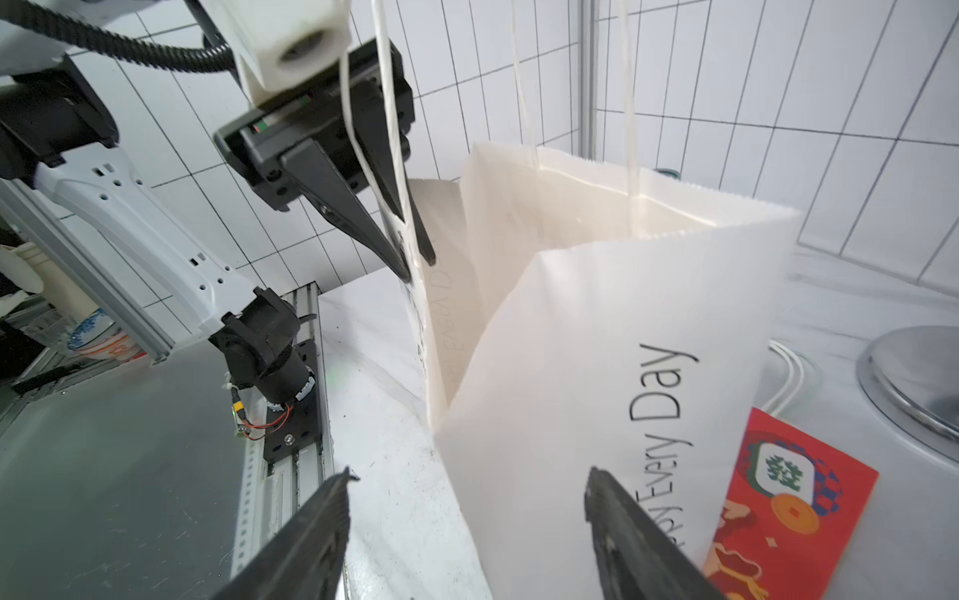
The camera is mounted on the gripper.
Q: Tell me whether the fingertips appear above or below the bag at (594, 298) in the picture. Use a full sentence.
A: The fingertips appear below the bag at (594, 298) in the picture.
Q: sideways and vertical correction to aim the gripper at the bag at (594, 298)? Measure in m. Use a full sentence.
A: Relative to where the gripper currently aims, the bag at (594, 298) lies 0.037 meters right and 0.044 meters up.
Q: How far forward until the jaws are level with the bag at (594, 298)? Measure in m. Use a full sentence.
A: Along where the gripper points, the separation between its tips and the bag at (594, 298) is 0.026 meters.
